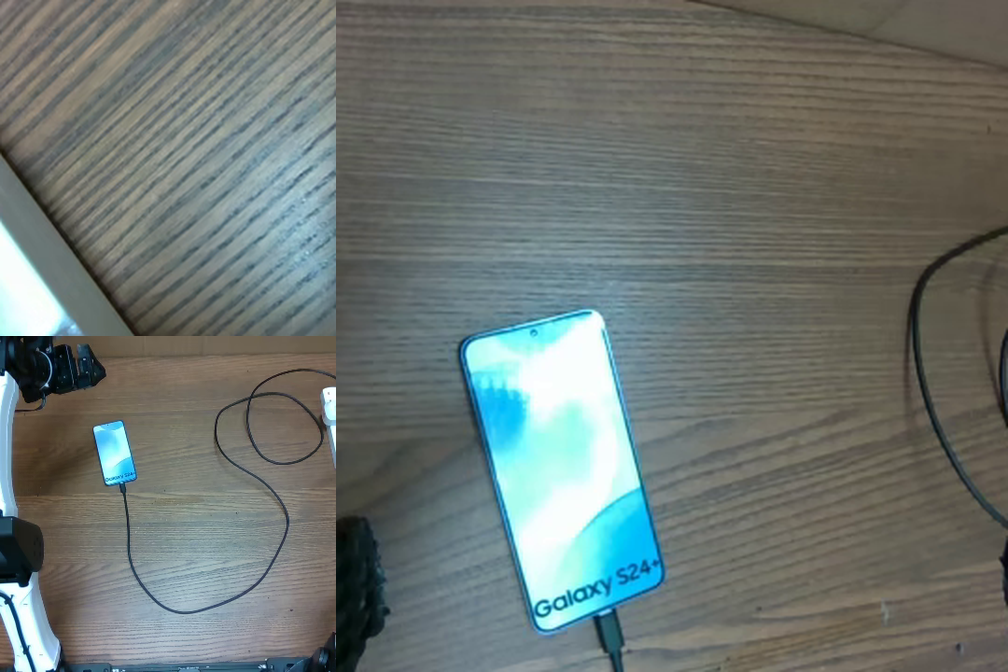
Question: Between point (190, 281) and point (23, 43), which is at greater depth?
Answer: point (23, 43)

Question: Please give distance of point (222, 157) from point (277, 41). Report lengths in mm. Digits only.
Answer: 31

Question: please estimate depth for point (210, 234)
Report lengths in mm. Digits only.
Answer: 121

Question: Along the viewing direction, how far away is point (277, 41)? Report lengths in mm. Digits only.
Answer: 119

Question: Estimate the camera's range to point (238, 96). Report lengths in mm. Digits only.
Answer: 122

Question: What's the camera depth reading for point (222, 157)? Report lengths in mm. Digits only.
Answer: 122

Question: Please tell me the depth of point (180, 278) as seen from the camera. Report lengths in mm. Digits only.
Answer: 124

